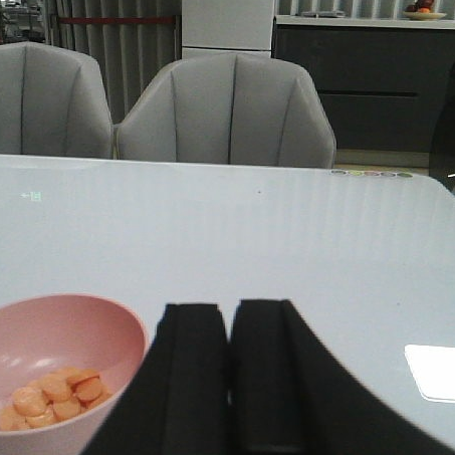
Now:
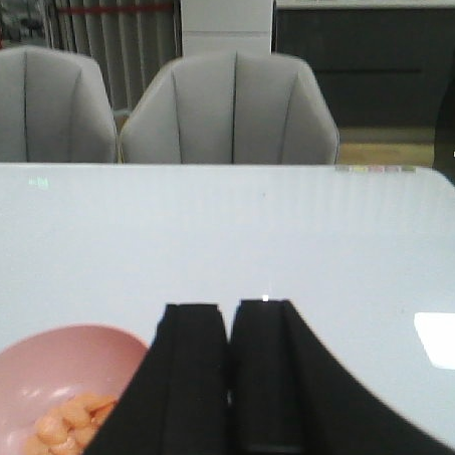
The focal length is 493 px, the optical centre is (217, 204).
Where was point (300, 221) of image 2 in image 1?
[296, 217]
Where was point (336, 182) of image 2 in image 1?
[333, 183]
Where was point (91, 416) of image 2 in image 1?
[73, 390]
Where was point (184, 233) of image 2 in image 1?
[177, 223]
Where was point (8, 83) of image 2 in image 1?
[6, 77]
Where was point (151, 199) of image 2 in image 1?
[145, 191]
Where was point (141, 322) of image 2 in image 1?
[129, 304]
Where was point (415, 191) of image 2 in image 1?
[411, 194]
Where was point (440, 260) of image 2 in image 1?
[436, 258]
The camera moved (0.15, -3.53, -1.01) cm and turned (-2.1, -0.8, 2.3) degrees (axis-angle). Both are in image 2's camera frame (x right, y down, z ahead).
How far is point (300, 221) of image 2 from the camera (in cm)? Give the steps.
Match in image 1: (296, 217)
Lens distortion: small
Without the rotation = (296, 217) rotated by (2.1, 0.8, -2.3) degrees = (303, 196)
Disparity in y = 196 - 221 = -25 px
Pixels from centre = 196 - 204 = -8 px
Depth = (focal length * move down - pixels from centre * move ahead) / disparity = (493 * (-3.53) - (-8) * (-1.01)) / (-25) = (-1740.29 - 8.08) / (-25) = -1748.37 / (-25) = 69.9 cm
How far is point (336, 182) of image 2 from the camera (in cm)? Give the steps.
Match in image 1: (333, 183)
Lens distortion: small
Without the rotation = (333, 183) rotated by (2.1, 0.8, -2.3) degrees = (339, 160)
Disparity in y = 160 - 182 = -22 px
Pixels from centre = 160 - 204 = -44 px
Depth = (focal length * move down - pixels from centre * move ahead) / disparity = (493 * (-3.53) - (-44) * (-1.01)) / (-22) = (-1740.29 - 44.44) / (-22) = -1784.73 / (-22) = 81.1 cm
